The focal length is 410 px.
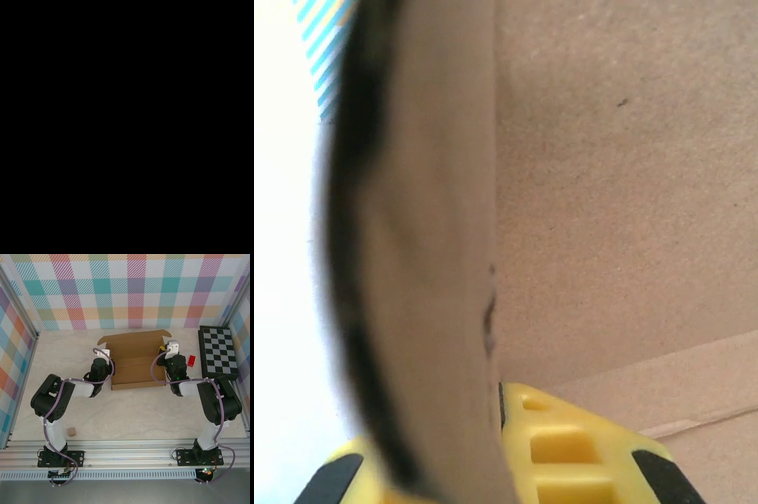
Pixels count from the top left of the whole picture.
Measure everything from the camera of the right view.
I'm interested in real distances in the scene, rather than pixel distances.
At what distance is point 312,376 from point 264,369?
0.077 ft

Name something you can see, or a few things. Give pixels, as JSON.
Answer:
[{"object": "blurred cardboard wall", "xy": [426, 316]}]

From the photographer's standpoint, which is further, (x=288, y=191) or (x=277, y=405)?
(x=288, y=191)

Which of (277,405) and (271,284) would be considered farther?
(271,284)

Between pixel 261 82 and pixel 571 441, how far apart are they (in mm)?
350

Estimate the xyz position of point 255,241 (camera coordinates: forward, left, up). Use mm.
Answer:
(243, 152, 6)

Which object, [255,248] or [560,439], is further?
[255,248]

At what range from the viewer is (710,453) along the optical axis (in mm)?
194

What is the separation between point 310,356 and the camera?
195mm

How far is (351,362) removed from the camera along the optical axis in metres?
0.20

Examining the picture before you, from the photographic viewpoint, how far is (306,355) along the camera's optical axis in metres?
0.20

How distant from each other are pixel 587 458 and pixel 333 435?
0.461 feet

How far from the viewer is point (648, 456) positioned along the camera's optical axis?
62 mm

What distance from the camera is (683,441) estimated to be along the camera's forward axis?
194 mm

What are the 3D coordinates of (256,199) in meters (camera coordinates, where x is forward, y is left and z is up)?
(0.269, 0.167, 0.035)

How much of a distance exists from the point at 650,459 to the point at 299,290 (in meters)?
0.21

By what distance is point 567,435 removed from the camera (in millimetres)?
70

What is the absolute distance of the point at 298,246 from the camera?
24.4 cm
